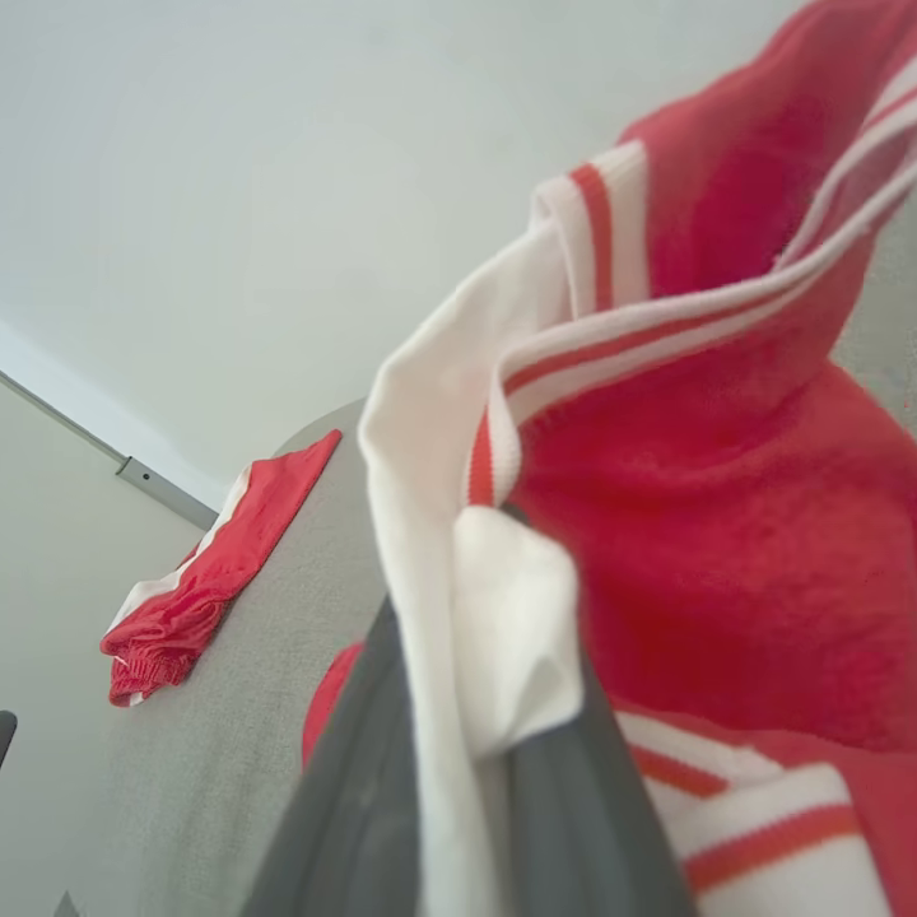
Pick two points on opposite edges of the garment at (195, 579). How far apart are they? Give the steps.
Actual size ≈ 24.4 cm
Edges: (112, 701), (280, 456)
Size in the image = sqrt((280 - 112)^2 + (701 - 456)^2) = 297 px
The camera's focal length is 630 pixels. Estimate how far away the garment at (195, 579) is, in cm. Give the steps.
Depth = focal length * actual size / size in the image = 630 * 24.4 / 297 = 51.8 cm
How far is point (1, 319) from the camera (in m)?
1.04
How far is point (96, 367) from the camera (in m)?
1.05
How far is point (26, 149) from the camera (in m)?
0.72
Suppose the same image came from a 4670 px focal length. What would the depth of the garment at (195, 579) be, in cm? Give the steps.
Depth = focal length * actual size / size in the image = 4670 * 24.4 / 297 = 383.7 cm
